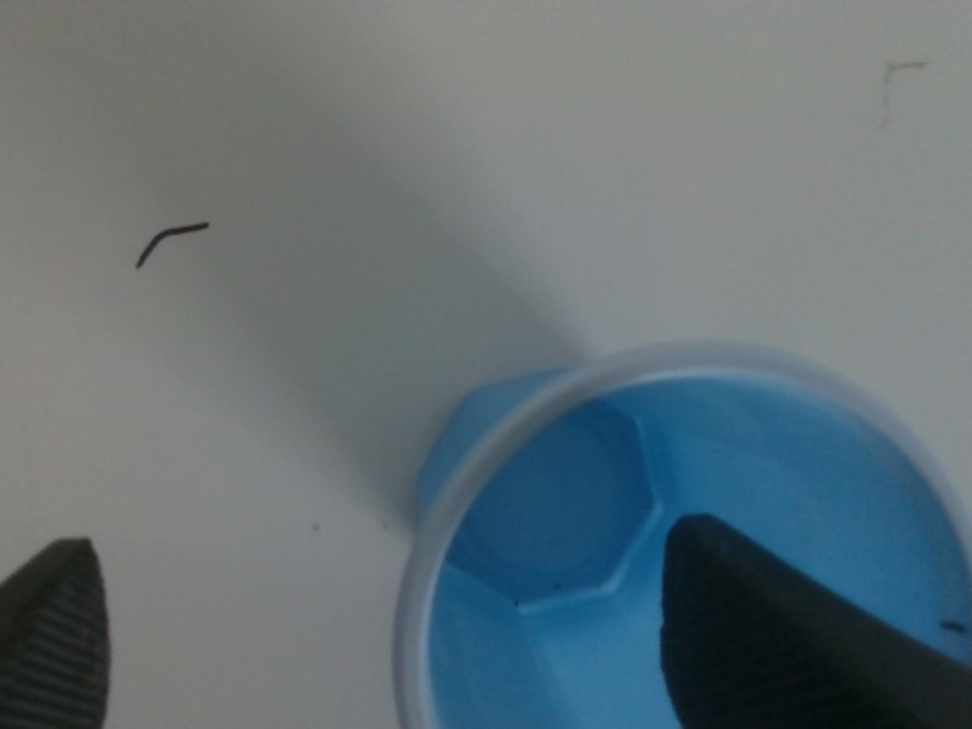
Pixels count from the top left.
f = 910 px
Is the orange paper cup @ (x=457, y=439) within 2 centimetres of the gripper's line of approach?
This photo doesn't show any orange paper cup.
